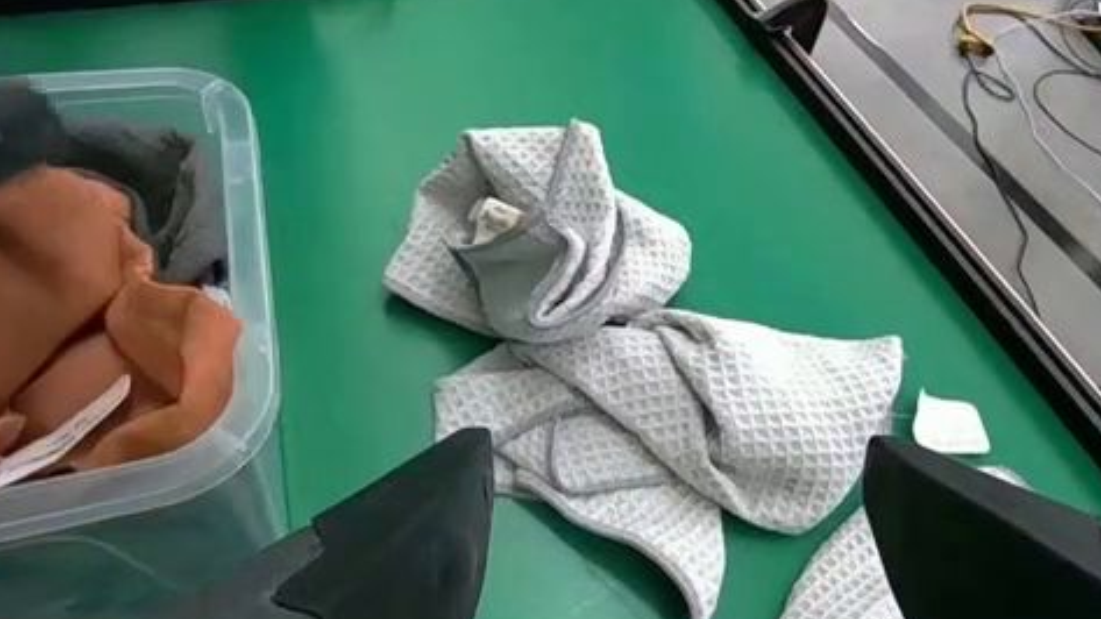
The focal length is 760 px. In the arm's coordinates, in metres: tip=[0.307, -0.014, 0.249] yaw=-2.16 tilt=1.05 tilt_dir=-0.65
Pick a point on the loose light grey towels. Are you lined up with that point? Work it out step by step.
Loose light grey towels: pixel (629, 352)
Spot straight below the gripper: below the picture
Offset right in the picture ≈ 0.019 m
Offset up in the picture ≈ 0.181 m
Picture right, in the arm's axes = (cos(yaw), sin(yaw)) = (cos(-2.16), sin(-2.16)) = (-0.556, -0.831)
Picture up, in the arm's axes = (-sin(yaw), cos(yaw)) = (0.831, -0.556)
Move = offset right × picture right + offset up × picture up = 0.019 × (-0.556, -0.831) + 0.181 × (0.831, -0.556) = (0.140, -0.116) m
New position = tip + move = (0.307, -0.014) + (0.140, -0.116) = (0.447, -0.130) m
Length of the move = √(0.140² + (-0.116)²) = 0.182 m
Lined up (within 0.02 m)? 0.182 ≥ 0.02, so no
